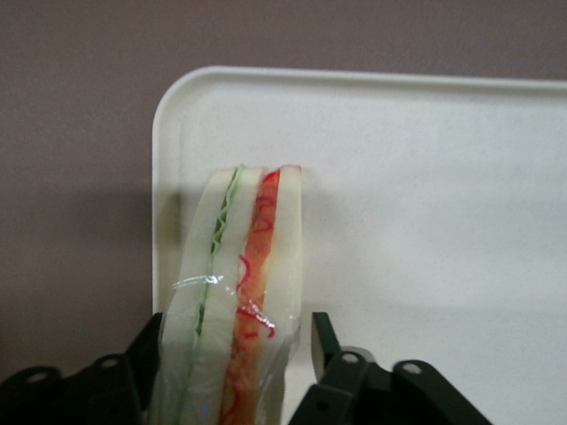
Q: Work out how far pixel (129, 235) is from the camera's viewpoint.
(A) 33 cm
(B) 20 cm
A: B
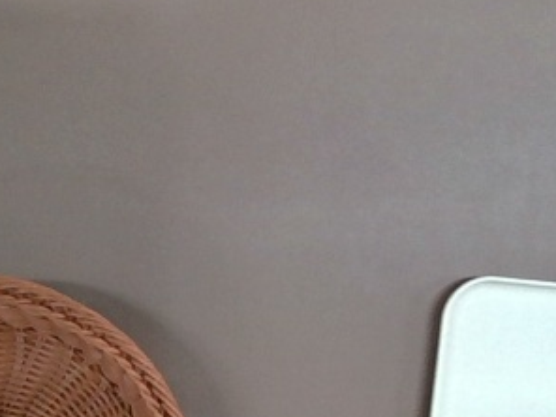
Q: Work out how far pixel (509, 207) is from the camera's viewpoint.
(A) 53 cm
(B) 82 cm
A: A
